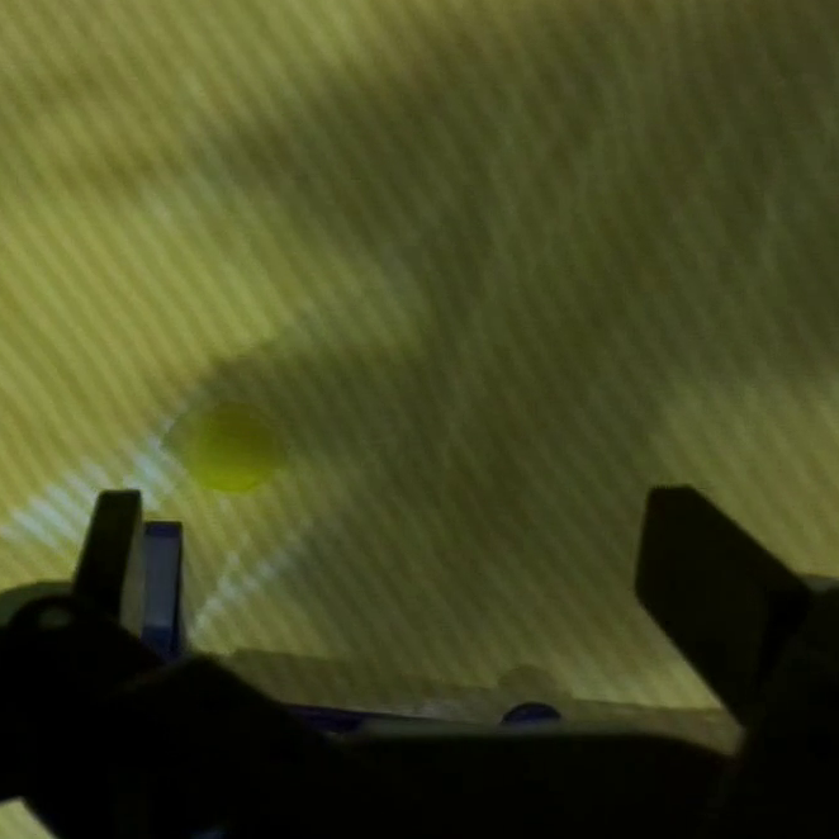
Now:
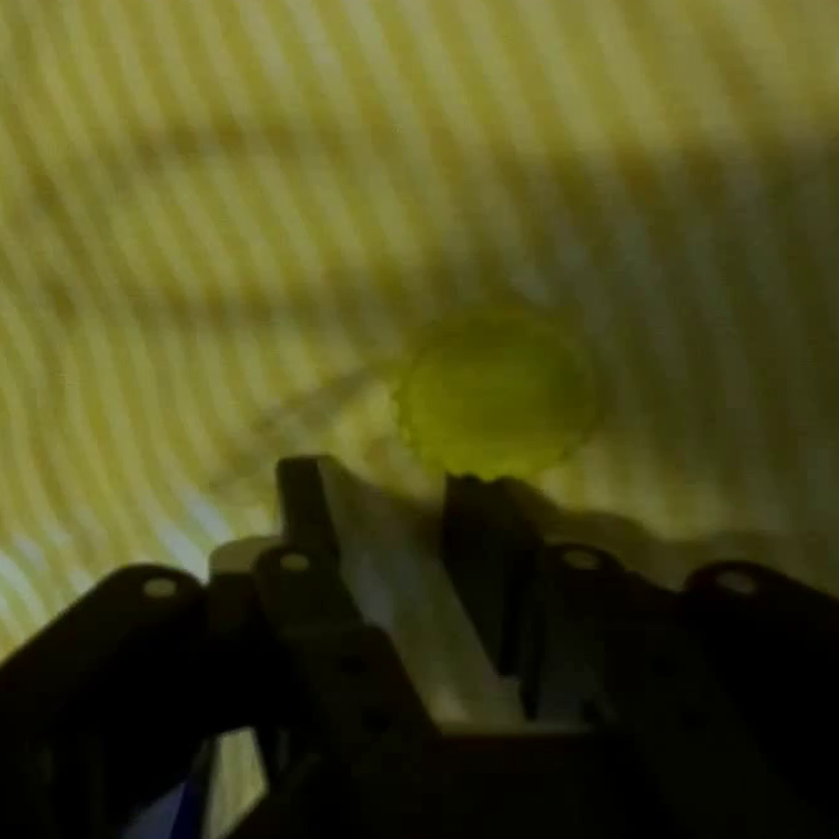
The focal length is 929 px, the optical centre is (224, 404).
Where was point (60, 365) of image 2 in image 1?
[60, 386]
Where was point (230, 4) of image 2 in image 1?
[131, 182]
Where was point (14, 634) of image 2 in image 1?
[54, 549]
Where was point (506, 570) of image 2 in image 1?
on the gripper
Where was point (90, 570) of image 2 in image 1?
[99, 496]
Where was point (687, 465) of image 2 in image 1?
[388, 374]
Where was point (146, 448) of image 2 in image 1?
[122, 421]
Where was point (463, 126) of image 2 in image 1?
[264, 235]
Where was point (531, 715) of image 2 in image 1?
on the gripper
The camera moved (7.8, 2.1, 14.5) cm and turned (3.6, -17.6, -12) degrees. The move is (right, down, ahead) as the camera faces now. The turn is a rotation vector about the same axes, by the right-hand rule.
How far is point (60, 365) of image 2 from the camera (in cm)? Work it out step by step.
In image 1: (60, 386)
Lens distortion: small
With the camera's turn undone = (60, 386) rotated by (-3.6, 17.6, 12) degrees = (347, 441)
Disparity in x = 347 − 60 = 287 px
Pixels from centre = 347 − 224 = 123 px
Depth = (focal length × move right − pixels from centre × move ahead) ÷ disparity = (929 × 7.8 − 123 × 14.5) ÷ 287 = (7246.2 − 1783.5) ÷ 287 = 5462.7 ÷ 287 = 19.0 cm
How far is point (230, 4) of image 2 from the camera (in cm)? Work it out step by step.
In image 1: (131, 182)
Lens distortion: small
With the camera's turn undone = (131, 182) rotated by (-3.6, 17.6, 12) degrees = (460, 254)
Disparity in y = 254 − 4 = 250 px
Pixels from centre = 254 − 404 = -150 px
Depth = (focal length × move down − pixels from centre × move ahead) ÷ disparity = (929 × 2.1 − (-150) × 14.5) ÷ 250 = (1950.9 − (-2175)) ÷ 250 = 4125.9 ÷ 250 = 16.5 cm
